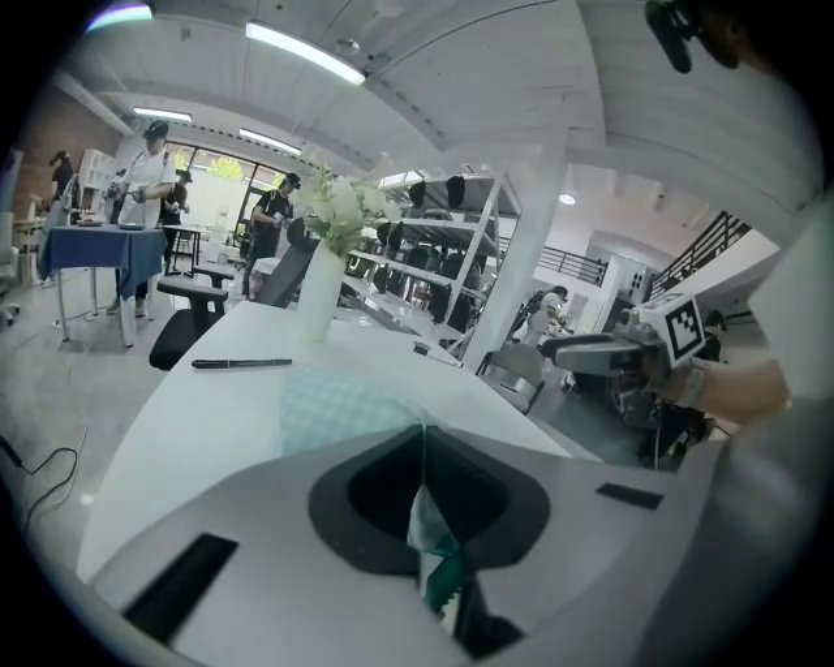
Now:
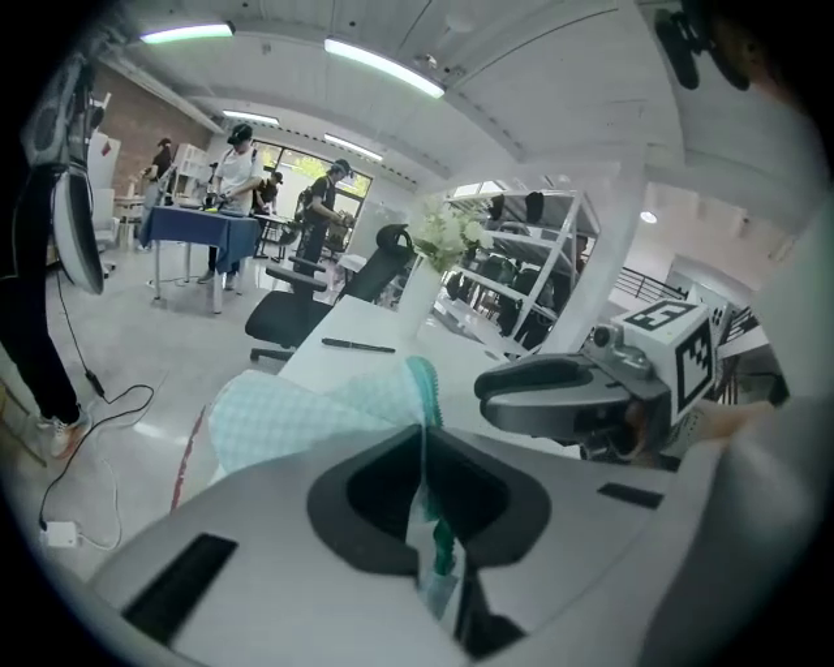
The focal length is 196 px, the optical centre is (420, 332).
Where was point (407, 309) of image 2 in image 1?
[308, 306]
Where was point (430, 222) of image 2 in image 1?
[316, 190]
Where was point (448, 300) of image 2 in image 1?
[378, 294]
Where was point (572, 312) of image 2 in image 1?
[500, 291]
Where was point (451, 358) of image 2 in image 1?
[372, 358]
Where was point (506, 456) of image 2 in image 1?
on the gripper
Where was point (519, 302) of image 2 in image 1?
[447, 287]
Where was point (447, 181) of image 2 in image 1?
[368, 173]
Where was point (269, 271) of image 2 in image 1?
[163, 287]
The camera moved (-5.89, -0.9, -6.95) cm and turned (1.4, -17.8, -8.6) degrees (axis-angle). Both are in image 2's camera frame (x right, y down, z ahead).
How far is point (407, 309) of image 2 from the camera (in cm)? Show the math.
Match in image 1: (308, 306)
Lens distortion: too large to triangulate
Estimated depth ≈ 45.6 cm
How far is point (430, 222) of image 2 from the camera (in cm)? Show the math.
Match in image 1: (316, 190)
Lens distortion: too large to triangulate
Estimated depth ≈ 34.4 cm
